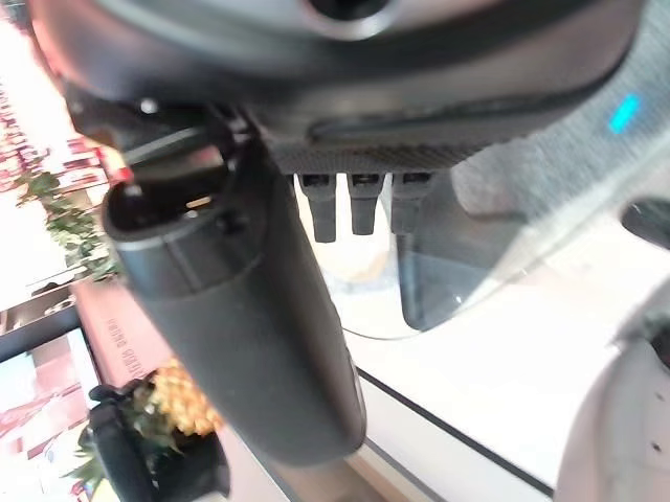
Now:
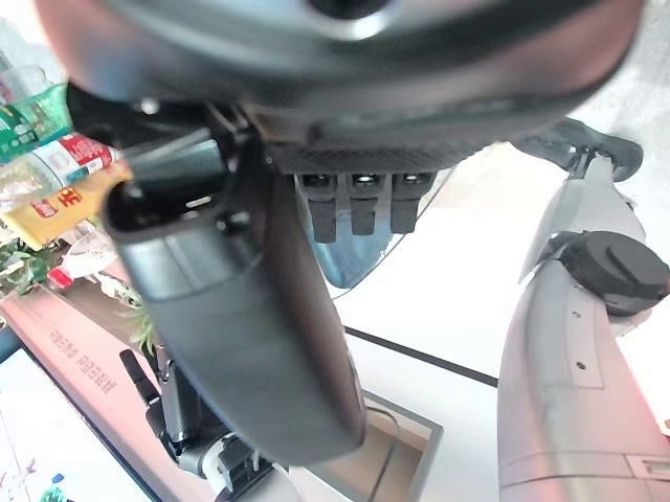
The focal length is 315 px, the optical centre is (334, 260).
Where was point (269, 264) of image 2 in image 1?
on the gripper
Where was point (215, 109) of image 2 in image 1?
on the gripper
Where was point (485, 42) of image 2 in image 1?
on the gripper
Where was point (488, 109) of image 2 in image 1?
on the gripper
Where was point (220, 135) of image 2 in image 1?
on the gripper
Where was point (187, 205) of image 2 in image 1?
on the gripper
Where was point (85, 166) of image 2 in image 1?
hidden
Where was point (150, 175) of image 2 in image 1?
on the gripper
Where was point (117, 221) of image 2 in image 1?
on the gripper
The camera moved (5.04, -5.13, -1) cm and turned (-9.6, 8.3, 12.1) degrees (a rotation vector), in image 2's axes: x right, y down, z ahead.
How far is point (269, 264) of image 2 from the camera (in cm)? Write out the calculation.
In image 1: it moves with the camera, so can't triangulate
Depth by eye ≈ 5.6 cm
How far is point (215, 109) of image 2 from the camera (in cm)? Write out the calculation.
In image 1: it moves with the camera, so can't triangulate
Depth by eye ≈ 5.3 cm
